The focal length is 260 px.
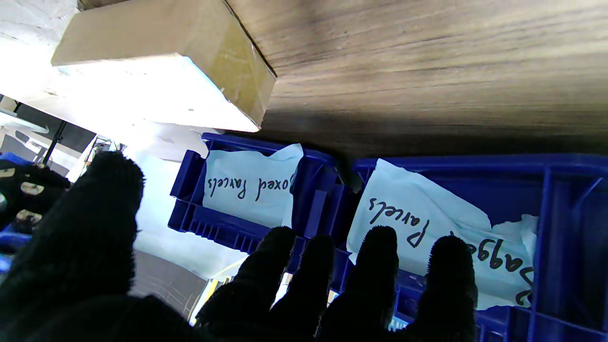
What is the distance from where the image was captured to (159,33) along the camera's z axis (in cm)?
13.1

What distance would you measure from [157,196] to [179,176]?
25.67 inches

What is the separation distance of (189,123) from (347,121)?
0.442ft

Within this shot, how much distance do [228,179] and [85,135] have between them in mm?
1372

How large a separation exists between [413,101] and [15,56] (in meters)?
0.458

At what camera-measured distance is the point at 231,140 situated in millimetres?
341

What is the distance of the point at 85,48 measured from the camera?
15.7 cm

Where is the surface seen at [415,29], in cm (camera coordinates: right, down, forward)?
(5.7, -6.8, 11.9)

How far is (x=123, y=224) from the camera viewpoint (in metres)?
0.070

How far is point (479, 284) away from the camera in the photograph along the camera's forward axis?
0.180 metres

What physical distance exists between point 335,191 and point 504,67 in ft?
0.592

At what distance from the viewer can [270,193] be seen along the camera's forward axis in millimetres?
317

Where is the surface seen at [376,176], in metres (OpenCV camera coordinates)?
(0.082, 0.001, 0.249)

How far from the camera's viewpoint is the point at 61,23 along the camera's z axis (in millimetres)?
207

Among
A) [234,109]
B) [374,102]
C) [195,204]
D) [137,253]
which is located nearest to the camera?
[234,109]

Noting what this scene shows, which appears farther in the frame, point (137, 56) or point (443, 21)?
point (137, 56)

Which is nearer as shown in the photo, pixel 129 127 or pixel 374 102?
pixel 374 102

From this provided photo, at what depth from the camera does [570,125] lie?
0.149 m

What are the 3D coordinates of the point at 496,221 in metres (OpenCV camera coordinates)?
(0.148, 0.033, 0.187)

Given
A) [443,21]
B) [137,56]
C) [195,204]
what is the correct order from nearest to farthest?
[443,21], [137,56], [195,204]

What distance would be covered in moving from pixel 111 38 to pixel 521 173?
0.903 feet

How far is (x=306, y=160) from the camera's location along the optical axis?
0.977 feet

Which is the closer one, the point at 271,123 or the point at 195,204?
the point at 271,123
